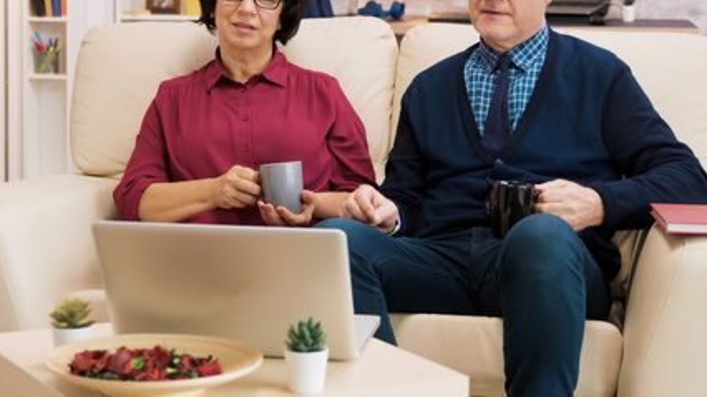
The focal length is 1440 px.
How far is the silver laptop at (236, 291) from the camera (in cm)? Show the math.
Edges: (110, 312), (378, 321)
Actual span: about 35.1 cm
Apparent span = sqrt((378 - 110)^2 + (321 - 312)^2) = 268 px
Depth = focal length * actual span / apparent span = 1440 * 35.1 / 268 = 188.6 cm
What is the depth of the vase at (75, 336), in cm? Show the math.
Edges: (51, 335), (95, 332)
Actual span: about 5.9 cm
Apparent span = sqrt((95 - 51)^2 + (335 - 332)^2) = 44 px
Depth = focal length * actual span / apparent span = 1440 * 5.9 / 44 = 193.1 cm
